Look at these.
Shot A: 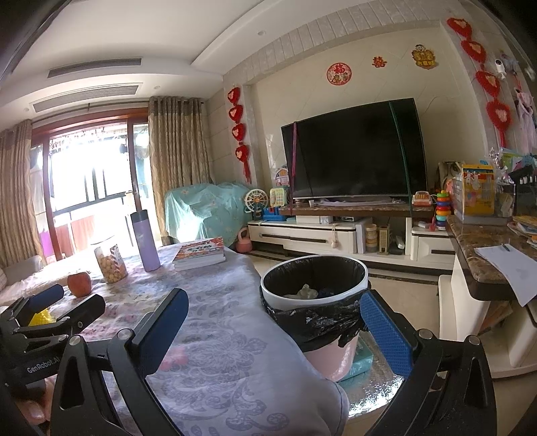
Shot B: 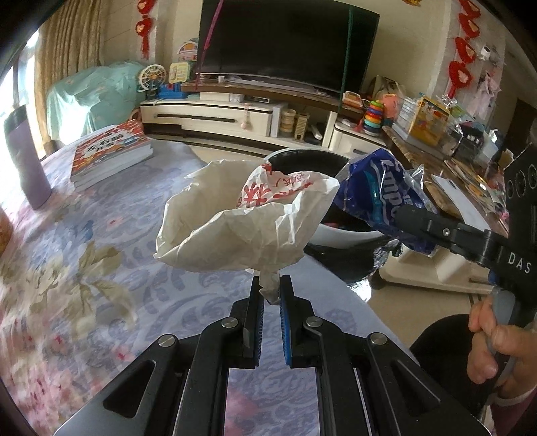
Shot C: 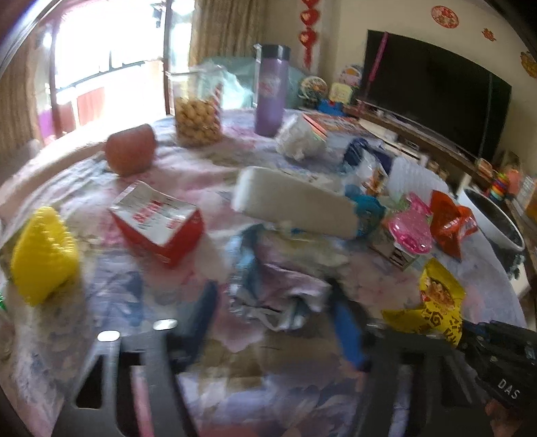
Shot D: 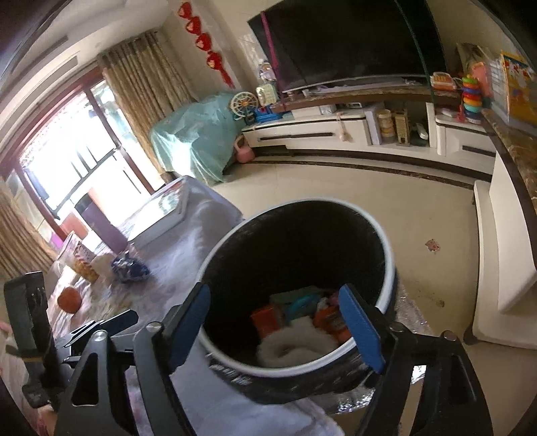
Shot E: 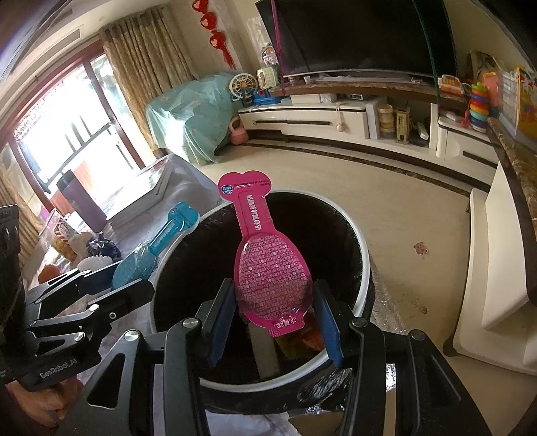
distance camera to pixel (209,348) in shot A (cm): 22
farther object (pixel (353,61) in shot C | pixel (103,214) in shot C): pixel (353,61) in shot C
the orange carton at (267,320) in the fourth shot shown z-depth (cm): 24
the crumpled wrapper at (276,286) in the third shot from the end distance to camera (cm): 10
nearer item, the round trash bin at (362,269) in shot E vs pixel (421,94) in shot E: round trash bin at (362,269) in shot E
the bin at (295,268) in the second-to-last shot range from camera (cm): 28
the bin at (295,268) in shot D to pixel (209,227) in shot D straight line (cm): 15
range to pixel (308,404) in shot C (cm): 9
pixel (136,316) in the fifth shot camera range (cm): 17
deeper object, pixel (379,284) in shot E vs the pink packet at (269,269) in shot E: pixel (379,284) in shot E
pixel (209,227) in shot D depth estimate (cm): 32
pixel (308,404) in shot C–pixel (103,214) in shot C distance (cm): 27
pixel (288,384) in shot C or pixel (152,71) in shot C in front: pixel (288,384) in shot C
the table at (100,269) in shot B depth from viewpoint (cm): 15
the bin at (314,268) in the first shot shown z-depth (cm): 43
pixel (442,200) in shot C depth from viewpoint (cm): 19
